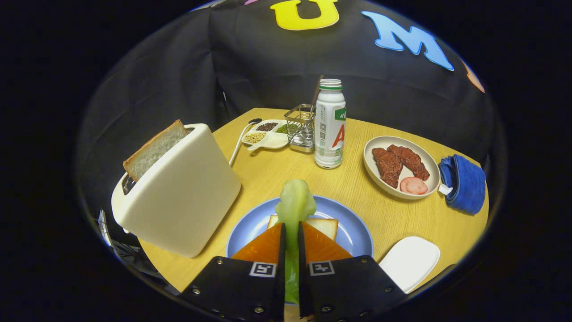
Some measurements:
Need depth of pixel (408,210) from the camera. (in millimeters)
About 195 mm.
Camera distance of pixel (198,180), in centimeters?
Around 17.1 cm.
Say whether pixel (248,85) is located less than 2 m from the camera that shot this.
yep
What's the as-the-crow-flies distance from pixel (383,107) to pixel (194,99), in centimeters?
Around 100.3 cm, point to point.
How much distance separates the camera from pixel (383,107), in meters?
Roughly 0.432 m.
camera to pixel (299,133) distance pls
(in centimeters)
Looks like 34.1 cm.
